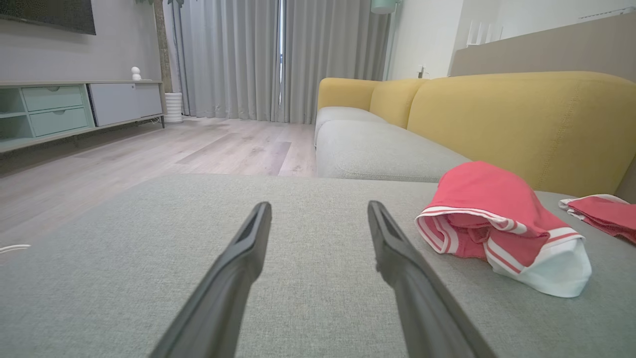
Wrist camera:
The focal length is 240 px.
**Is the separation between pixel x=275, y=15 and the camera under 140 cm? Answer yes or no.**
no

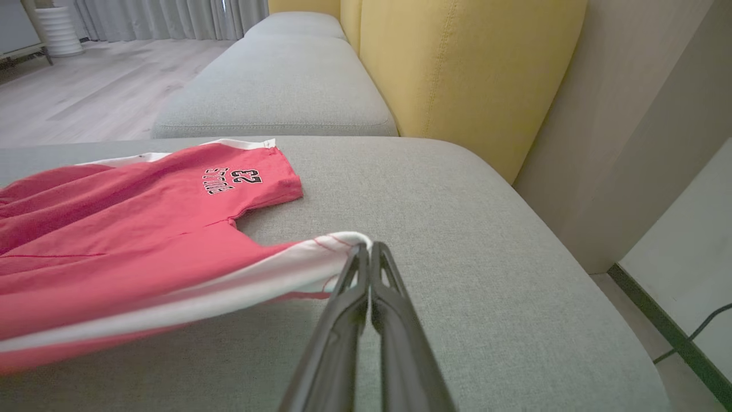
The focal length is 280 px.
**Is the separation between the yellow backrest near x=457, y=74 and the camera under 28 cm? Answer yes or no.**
no

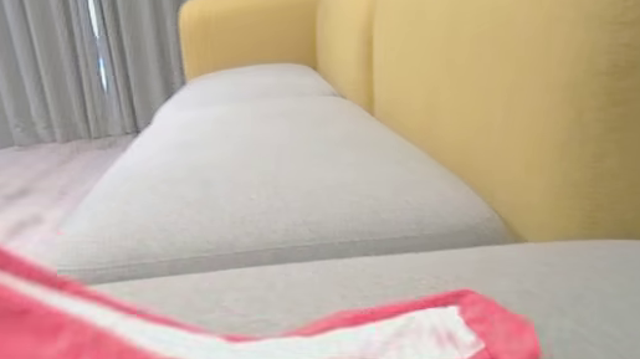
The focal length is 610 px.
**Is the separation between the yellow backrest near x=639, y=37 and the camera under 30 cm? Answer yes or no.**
no

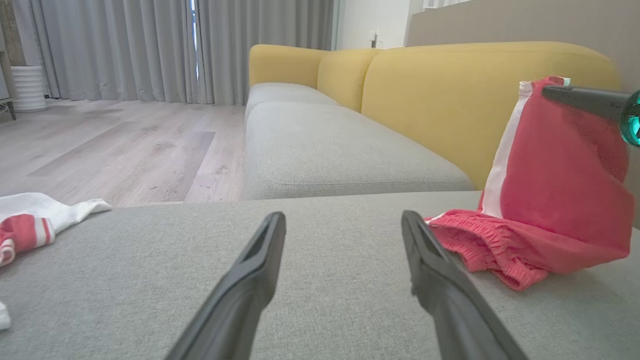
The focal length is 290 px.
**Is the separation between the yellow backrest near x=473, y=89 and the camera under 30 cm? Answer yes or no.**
no

